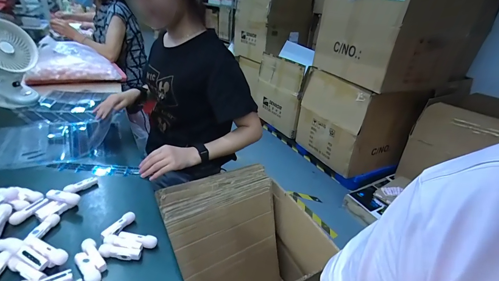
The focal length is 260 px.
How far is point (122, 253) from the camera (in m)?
0.413
